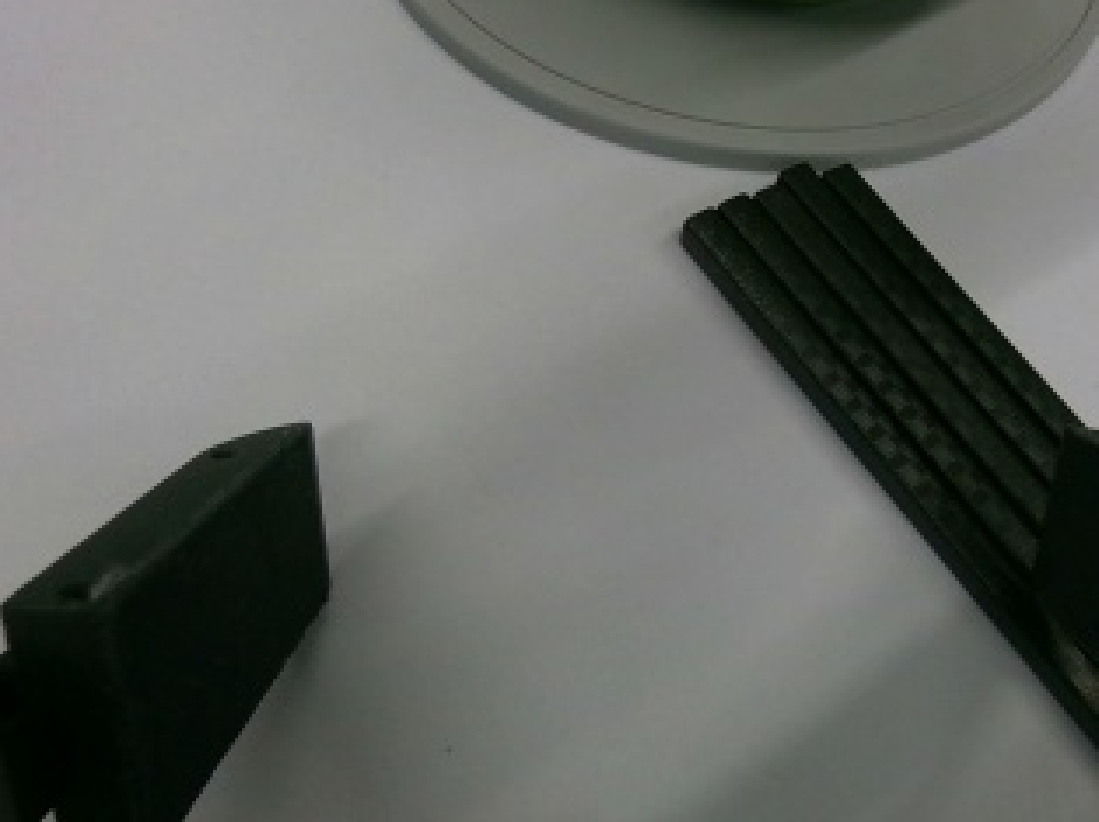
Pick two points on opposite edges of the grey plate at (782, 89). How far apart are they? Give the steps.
Physical size: about 10.9 cm
Opposite edges: (477, 75), (1069, 75)
Apparent size = 1069 - 477 = 592 px
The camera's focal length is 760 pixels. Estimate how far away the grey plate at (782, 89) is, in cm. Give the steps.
Depth = focal length * physical size / apparent size = 760 * 10.9 / 592 = 14.0 cm
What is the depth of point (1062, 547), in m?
0.083
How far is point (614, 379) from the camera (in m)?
0.113
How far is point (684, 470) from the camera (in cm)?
10.8
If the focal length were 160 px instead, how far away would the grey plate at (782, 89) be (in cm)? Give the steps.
Depth = focal length * physical size / apparent size = 160 * 10.9 / 592 = 2.9 cm
